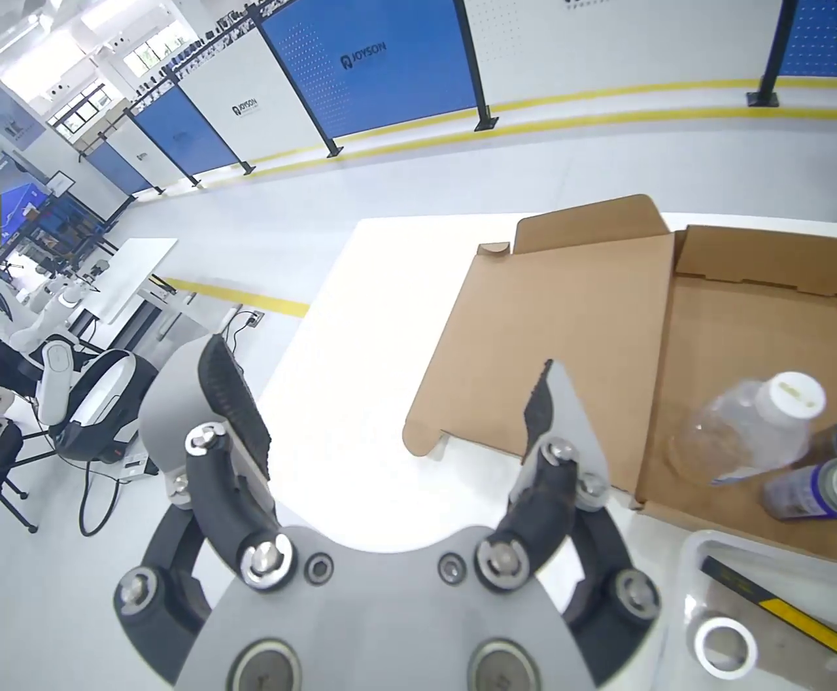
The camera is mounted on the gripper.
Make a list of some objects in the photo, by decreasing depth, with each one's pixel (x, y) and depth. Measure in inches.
1. blue partition panel: [104, 158], 170.3 in
2. white partition panel: [128, 140], 155.3 in
3. blue partition panel: [171, 121], 132.7 in
4. white partition panel: [243, 91], 107.4 in
5. blue partition panel: [359, 65], 85.0 in
6. white table: [132, 265], 71.0 in
7. white partition panel: [525, 49], 65.6 in
8. white table: [335, 407], 20.5 in
9. open cardboard box: [648, 324], 12.7 in

